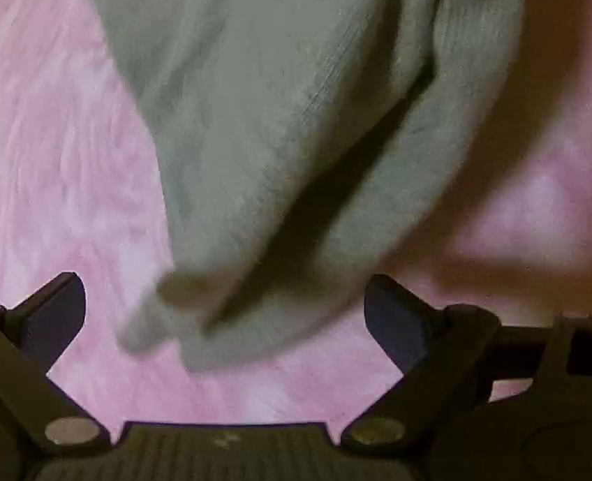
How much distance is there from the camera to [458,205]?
0.592ft

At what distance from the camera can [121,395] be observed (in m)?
0.291

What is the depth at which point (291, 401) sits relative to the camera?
219 millimetres

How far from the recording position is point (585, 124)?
14.9 centimetres

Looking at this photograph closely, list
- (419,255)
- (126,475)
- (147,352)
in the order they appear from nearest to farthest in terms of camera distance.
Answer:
(126,475), (419,255), (147,352)

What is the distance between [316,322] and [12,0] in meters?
0.479

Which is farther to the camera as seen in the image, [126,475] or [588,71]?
[588,71]

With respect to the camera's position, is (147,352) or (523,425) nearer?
(523,425)

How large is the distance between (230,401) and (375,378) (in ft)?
0.255

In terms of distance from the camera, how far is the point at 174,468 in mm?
61

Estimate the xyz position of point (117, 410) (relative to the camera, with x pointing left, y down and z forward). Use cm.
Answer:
(10.4, 10.5, 29.2)

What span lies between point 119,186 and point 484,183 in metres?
0.216

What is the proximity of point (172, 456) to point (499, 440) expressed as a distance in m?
0.044

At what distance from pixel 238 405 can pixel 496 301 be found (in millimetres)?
128

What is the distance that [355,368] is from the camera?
20.2cm

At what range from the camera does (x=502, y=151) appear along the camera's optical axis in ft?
0.558

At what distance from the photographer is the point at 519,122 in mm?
166

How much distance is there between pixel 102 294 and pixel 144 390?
69 mm

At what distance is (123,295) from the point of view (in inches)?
11.61

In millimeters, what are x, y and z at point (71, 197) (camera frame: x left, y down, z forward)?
(154, -27, 337)

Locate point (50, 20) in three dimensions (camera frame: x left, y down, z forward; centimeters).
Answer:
(20.8, -18.5, 38.3)

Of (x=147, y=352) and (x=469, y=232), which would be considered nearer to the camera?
(x=469, y=232)

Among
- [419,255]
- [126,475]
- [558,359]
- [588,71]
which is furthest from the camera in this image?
[419,255]
